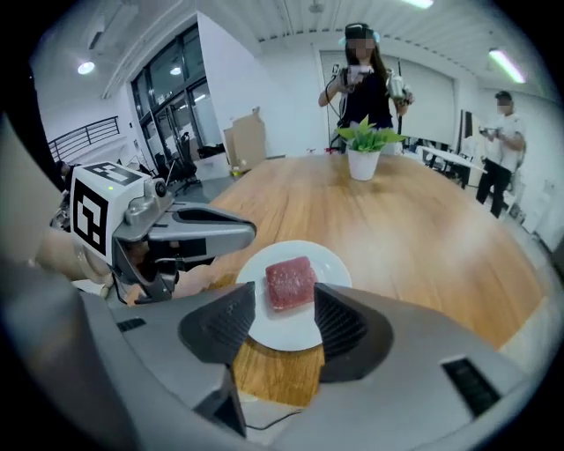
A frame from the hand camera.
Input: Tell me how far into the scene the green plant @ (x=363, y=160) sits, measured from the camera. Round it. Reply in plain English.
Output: The estimated depth of the green plant @ (x=363, y=160) from the camera is 0.36 m.
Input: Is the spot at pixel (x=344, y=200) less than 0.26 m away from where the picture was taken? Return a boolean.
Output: false
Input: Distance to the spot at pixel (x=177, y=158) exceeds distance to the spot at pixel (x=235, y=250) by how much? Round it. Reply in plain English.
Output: The depth offset of the spot at pixel (x=177, y=158) relative to the spot at pixel (x=235, y=250) is 2.78 m.
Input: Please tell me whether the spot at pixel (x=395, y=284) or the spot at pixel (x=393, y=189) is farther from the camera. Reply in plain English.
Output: Of the spot at pixel (x=395, y=284) and the spot at pixel (x=393, y=189), the more distant from the viewpoint is the spot at pixel (x=393, y=189).
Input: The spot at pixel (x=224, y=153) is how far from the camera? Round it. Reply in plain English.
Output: From the viewpoint of this photo, the spot at pixel (x=224, y=153) is 2.88 m away.
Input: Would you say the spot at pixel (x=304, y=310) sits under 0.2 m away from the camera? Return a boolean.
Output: true
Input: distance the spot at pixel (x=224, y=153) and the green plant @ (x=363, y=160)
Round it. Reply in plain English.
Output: The spot at pixel (x=224, y=153) and the green plant @ (x=363, y=160) sit about 3.37 m from each other.
